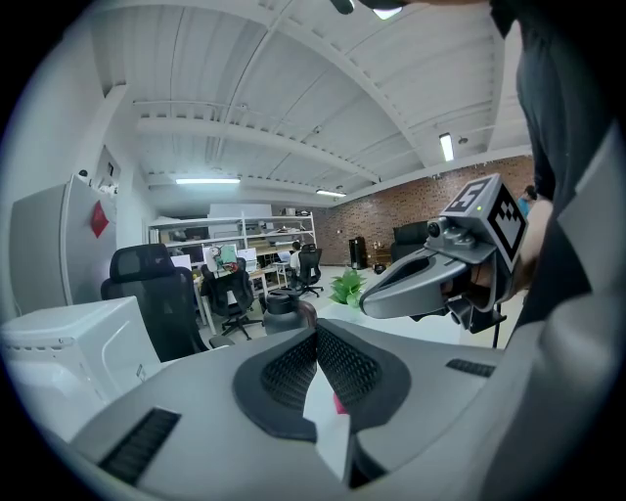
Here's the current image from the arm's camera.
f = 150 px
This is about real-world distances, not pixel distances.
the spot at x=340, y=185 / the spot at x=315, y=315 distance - 5.0 m.
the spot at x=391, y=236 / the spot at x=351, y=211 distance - 1.6 m.
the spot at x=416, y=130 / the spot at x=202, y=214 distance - 5.7 m.
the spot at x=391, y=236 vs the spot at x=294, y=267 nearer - The spot at x=294, y=267.
